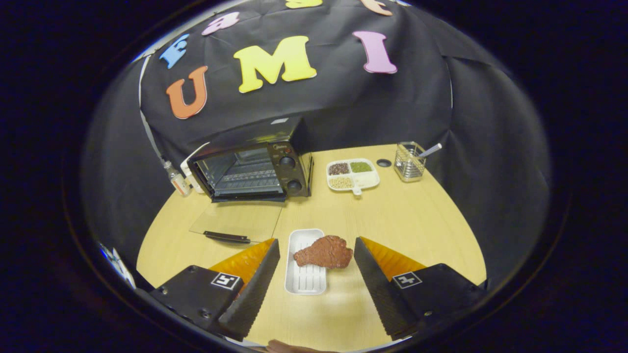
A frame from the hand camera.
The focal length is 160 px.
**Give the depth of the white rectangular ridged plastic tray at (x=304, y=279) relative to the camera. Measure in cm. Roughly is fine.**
Somewhere near 23 centimeters.

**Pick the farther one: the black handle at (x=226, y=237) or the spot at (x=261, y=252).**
The black handle at (x=226, y=237) is more distant.

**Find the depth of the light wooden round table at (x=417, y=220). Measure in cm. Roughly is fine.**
Somewhere near 31 centimeters.

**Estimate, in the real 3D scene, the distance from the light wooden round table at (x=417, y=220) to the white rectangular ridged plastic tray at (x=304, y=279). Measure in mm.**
I get 294 millimeters.

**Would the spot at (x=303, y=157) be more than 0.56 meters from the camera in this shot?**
no

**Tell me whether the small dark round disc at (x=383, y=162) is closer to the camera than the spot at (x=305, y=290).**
no

